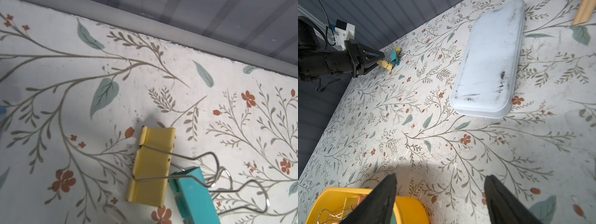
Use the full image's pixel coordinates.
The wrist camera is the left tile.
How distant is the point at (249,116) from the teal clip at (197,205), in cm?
About 11.8 centimeters.
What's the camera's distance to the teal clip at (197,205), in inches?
About 4.5 inches.
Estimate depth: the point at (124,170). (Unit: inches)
About 5.2 inches.
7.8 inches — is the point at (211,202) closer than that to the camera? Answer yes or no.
Yes.
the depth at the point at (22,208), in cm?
About 10.7 centimeters.
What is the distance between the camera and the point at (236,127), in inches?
About 7.1 inches.
